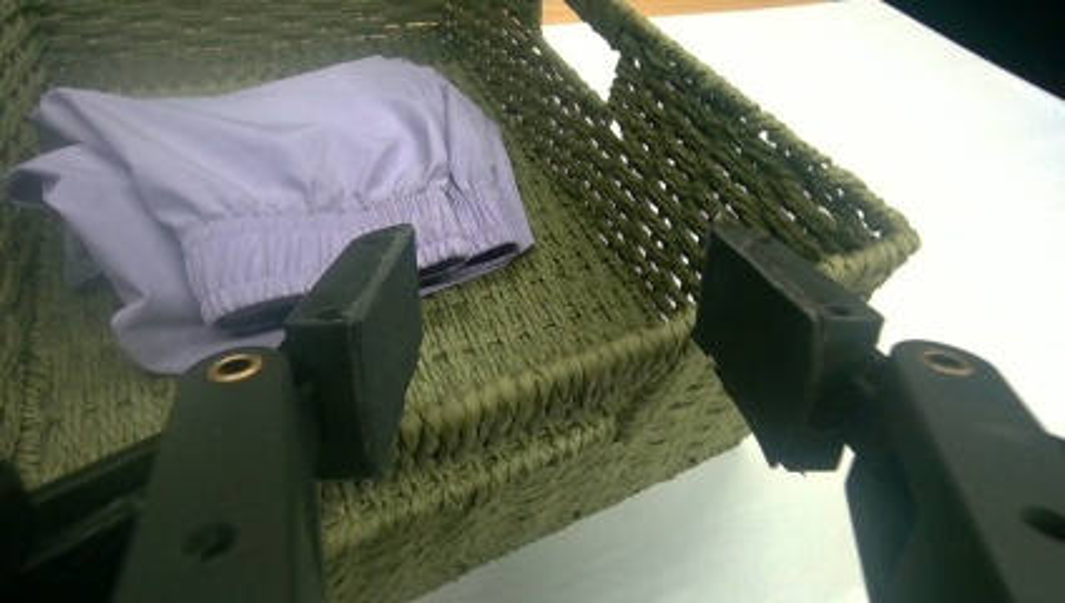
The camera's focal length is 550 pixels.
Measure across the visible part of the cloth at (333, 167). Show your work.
Physical size ≈ 19.9 cm
Edge pixels: (68, 244), (490, 122)
Apparent size = √((490 − 68)² + (244 − 122)²) = 439 px
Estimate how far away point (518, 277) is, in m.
0.270
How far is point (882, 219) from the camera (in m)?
0.150
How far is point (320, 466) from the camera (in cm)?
8.0
